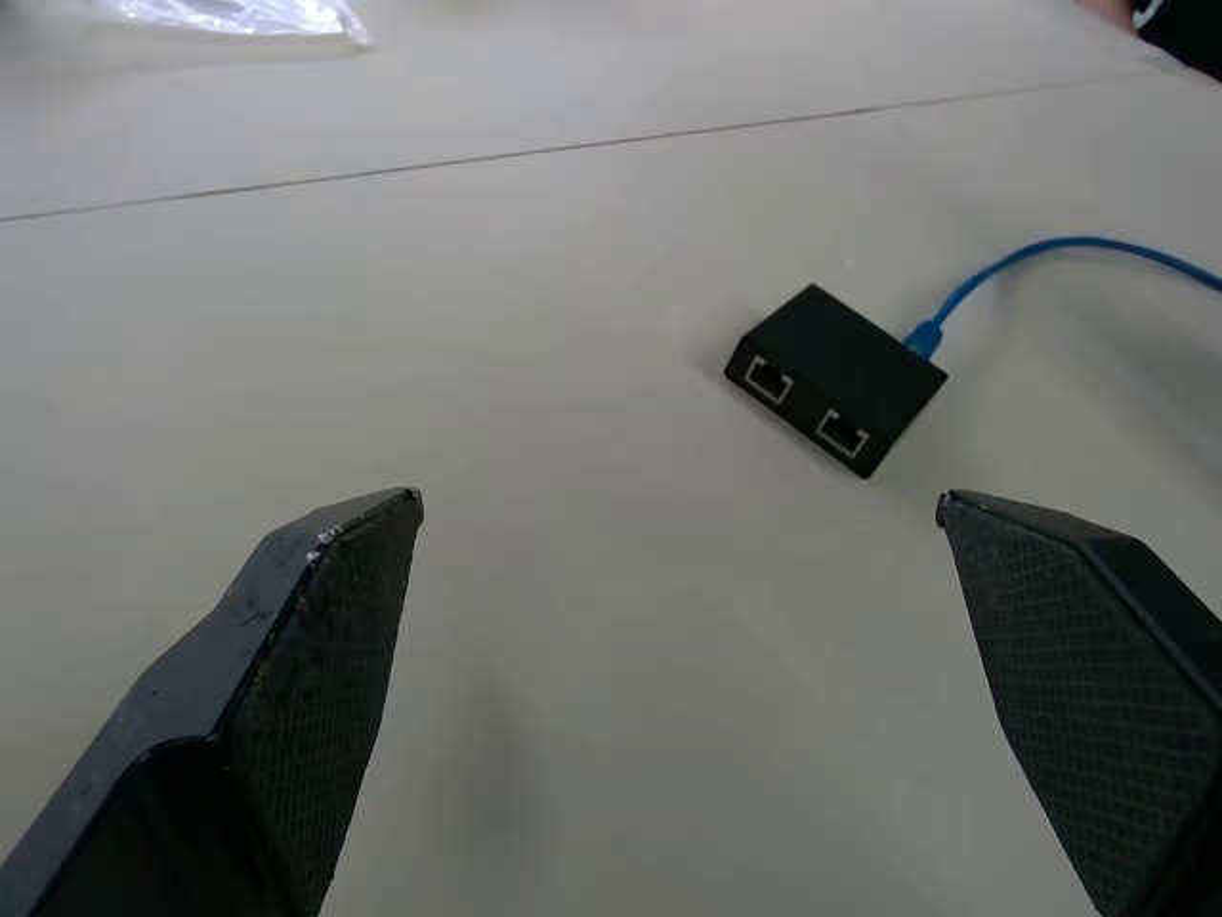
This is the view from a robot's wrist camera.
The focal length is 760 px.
**Determine the physical width of the small black box at (816, 362).
(1) 0.031 m
(2) 0.052 m
(3) 0.018 m**
(2)

**Estimate depth: the small black box at (816, 362).
(1) 0.056 m
(2) 0.226 m
(3) 0.453 m
(4) 0.113 m**
(2)

